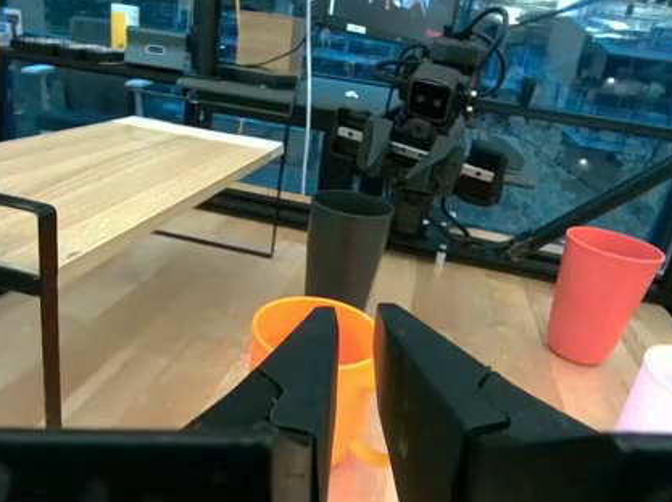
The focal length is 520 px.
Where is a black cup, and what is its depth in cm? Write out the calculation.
Location: (348, 222)
Edge pixels: (308, 238), (381, 256)
Span in pixels = √((381 − 308)² + (256 − 238)²) = 75 px
Actual span ≈ 7.0 cm
Depth = focal length × actual span / span in pixels = 520 × 7.0 / 75 = 48.5 cm
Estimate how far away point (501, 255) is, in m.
0.76
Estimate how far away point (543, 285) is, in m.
0.72
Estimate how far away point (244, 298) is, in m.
0.57
